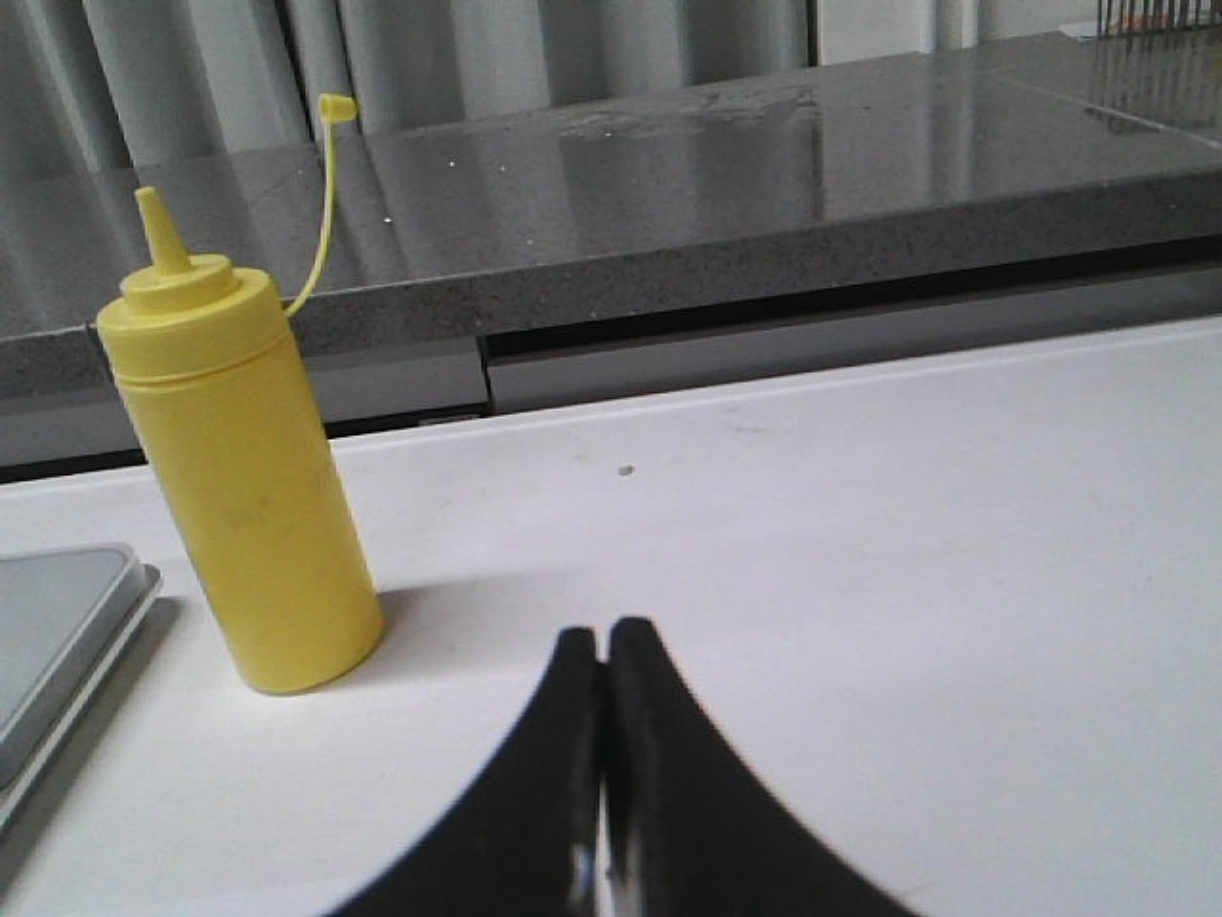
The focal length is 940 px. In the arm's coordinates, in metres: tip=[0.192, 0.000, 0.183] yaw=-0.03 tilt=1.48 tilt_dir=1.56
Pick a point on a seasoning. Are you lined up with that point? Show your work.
Seasoning: at (247, 499)
Spot straight below the gripper: below the picture
Offset right in the picture ≈ -0.144 m
Offset up in the picture ≈ 0.200 m
Picture right, in the arm's axes = (cos(yaw), sin(yaw)) = (cos(-0.03), sin(-0.03)) = (1.000, -0.030)
Picture up, in the arm's axes = (-sin(yaw), cos(yaw)) = (0.030, 1.000)
Move = offset right · picture right + offset up · picture up = -0.144 · (1.000, -0.030) + 0.200 · (0.030, 1.000) = (-0.138, 0.204) m
Target = tip + move = (0.192, 0.000) + (-0.138, 0.204) = (0.054, 0.204) m
Distance to move = √((-0.138)² + 0.204²) = 0.246 m
Lined up (within 0.02 m)? 0.246 ≥ 0.02, so no
